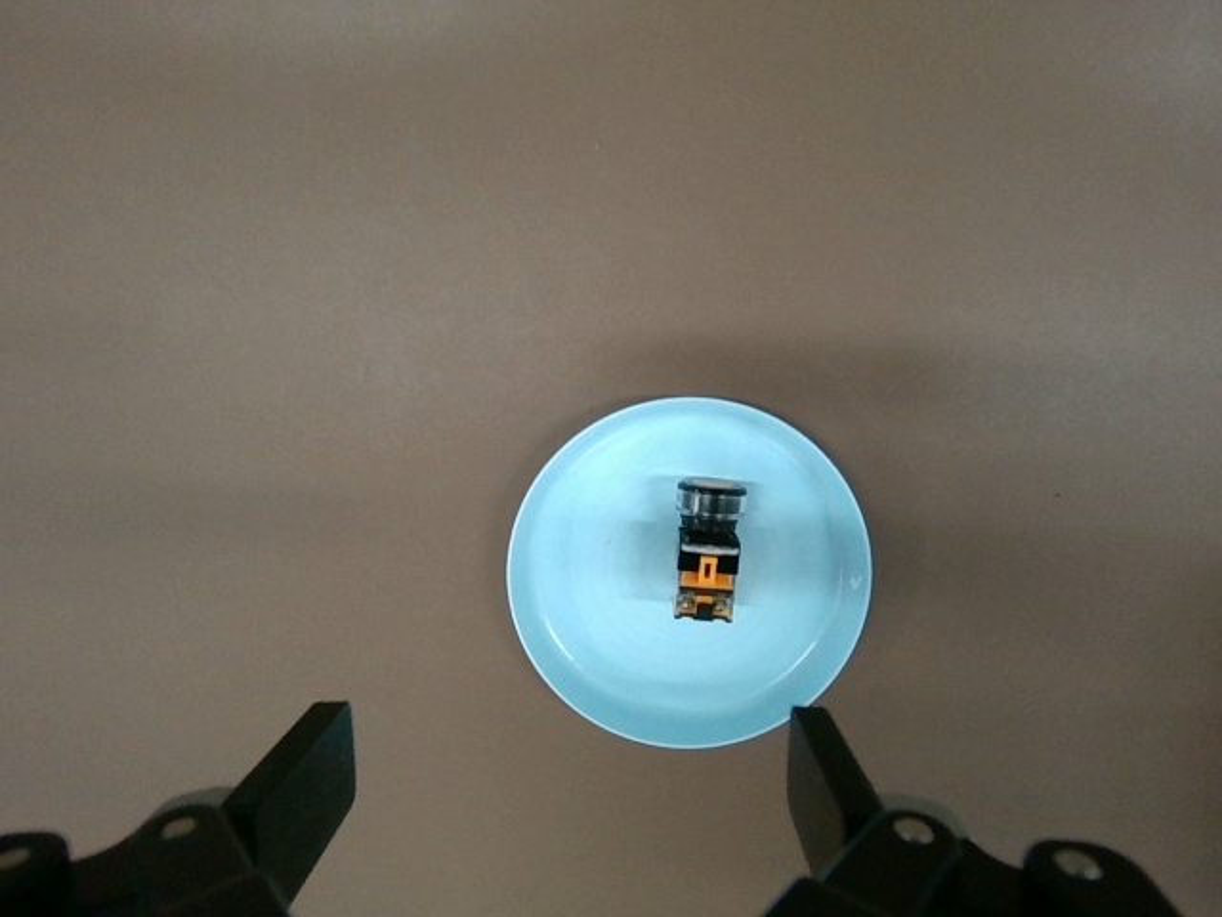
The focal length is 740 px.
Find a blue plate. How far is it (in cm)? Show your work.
Pixel: (655, 677)
Edges: (506, 573), (869, 573)
Size in the image = 869 - 506 = 363 px
Actual size ~ 18.5 cm
Depth = focal length * actual size / size in the image = 740 * 18.5 / 363 = 37.7 cm
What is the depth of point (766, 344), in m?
0.376
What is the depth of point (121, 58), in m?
0.368
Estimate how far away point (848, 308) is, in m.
0.371
